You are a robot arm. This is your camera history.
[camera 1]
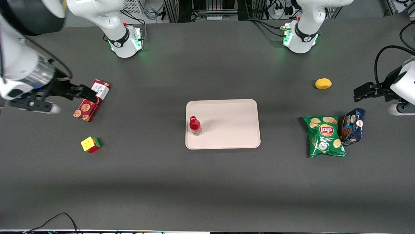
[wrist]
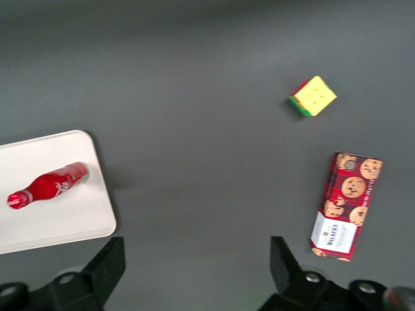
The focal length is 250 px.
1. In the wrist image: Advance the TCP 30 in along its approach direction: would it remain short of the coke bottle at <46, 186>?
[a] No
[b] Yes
a
